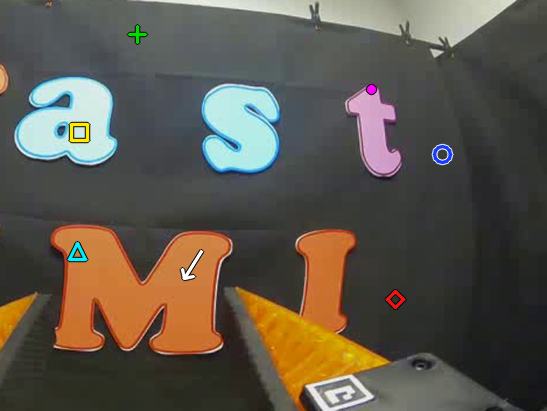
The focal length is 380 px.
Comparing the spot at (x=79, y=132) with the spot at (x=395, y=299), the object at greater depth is the spot at (x=395, y=299).
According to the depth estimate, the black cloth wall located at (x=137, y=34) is 0.54 meters from the camera.
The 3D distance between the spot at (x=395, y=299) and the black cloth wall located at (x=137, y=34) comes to 0.79 meters.
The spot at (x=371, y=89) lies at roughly 0.70 meters from the camera.
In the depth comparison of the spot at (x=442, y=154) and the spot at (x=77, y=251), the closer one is the spot at (x=77, y=251).
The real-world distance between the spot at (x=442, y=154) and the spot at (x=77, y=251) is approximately 0.78 meters.
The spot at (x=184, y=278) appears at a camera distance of 0.58 meters.
